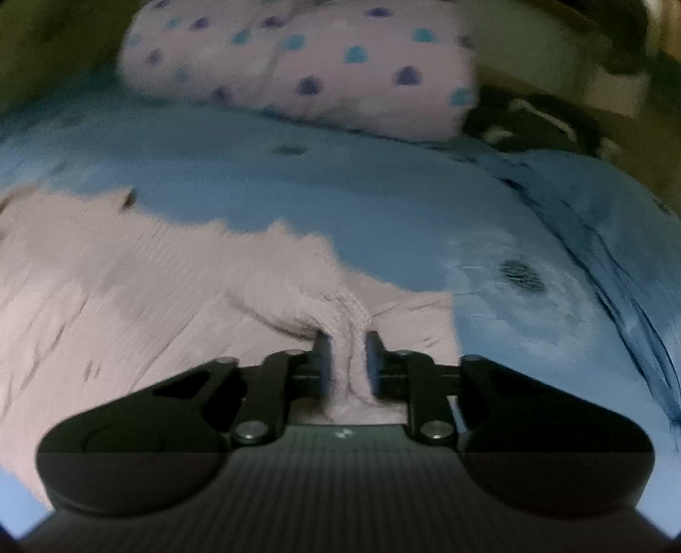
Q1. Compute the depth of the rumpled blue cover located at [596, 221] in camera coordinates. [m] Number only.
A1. 0.343

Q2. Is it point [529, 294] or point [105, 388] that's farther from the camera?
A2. point [529, 294]

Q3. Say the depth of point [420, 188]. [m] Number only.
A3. 0.403

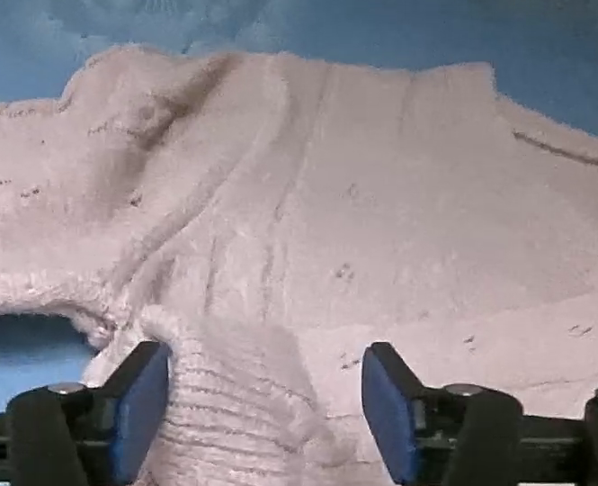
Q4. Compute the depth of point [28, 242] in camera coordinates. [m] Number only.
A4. 0.205

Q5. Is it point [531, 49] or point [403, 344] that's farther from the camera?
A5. point [531, 49]

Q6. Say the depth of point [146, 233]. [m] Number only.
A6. 0.232

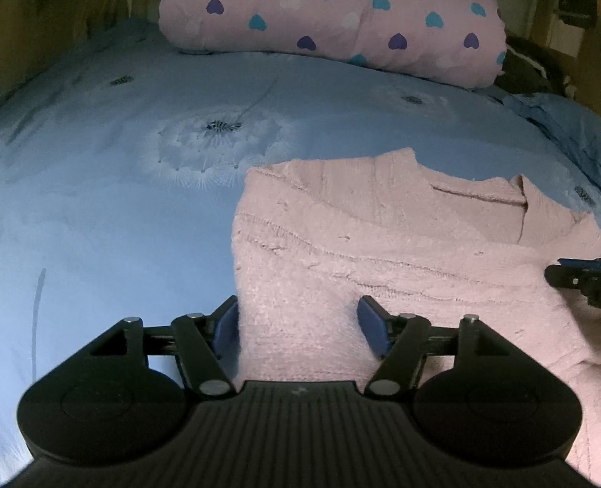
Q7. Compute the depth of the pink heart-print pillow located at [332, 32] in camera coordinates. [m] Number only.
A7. 0.474

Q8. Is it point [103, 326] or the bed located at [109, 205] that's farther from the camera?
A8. bed located at [109, 205]

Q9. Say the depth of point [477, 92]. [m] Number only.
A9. 0.580

